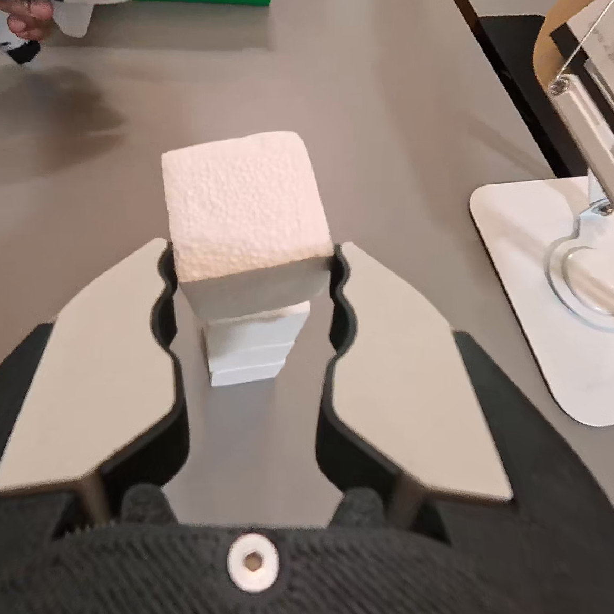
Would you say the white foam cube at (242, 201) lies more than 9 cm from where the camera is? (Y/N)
Y.

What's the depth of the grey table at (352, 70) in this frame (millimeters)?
466 mm.

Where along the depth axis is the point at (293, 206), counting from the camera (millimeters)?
131 mm.

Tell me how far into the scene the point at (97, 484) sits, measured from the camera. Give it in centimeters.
6.2 cm.

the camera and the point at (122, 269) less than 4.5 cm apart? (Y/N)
N.

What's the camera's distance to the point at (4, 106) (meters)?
0.360 m.

